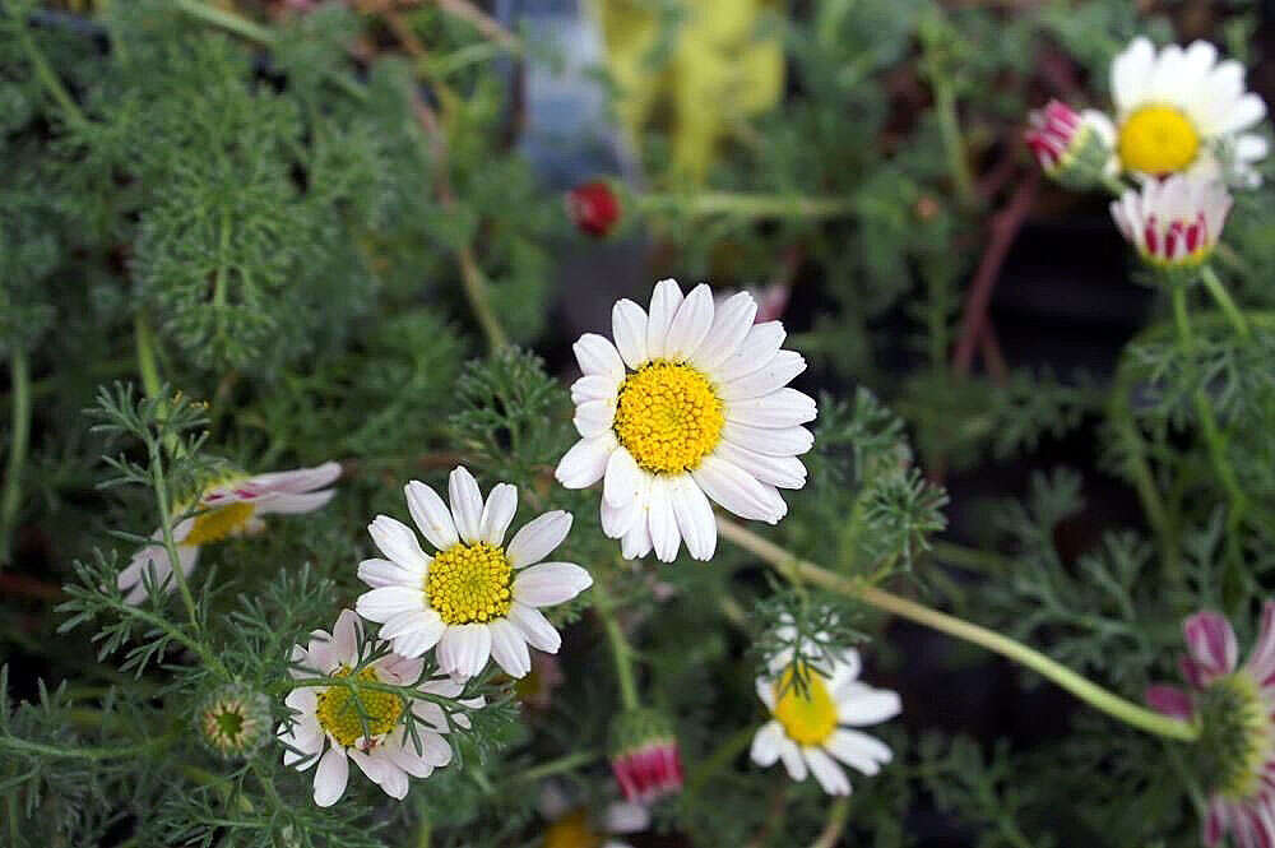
**Question:** The daisy flower near (686, 420) is how far from the camera? Tell me briefly.
**Answer:** Depth: 0.209m.

**Question:** Is the separation between the yellow disc floret near (668, 417) and the camera under 0.09m? Write 1 for yes and 0 for no.
**Answer:** 0

**Question:** Which would the camera see as farther away: the flower bud near (645, 755) or the white daisy petal near (692, 517)? Answer in a sentence.
**Answer:** The flower bud lies farther out.

**Question:** Range to the green stem near (963, 630)? Tell me briefly.
**Answer:** 0.233m, roughly.

**Question:** Between the spot at (246, 269) and the spot at (1114, 8), how much farther out is the latter? Tell me briefly.
**Answer:** Looks like 0.062m.

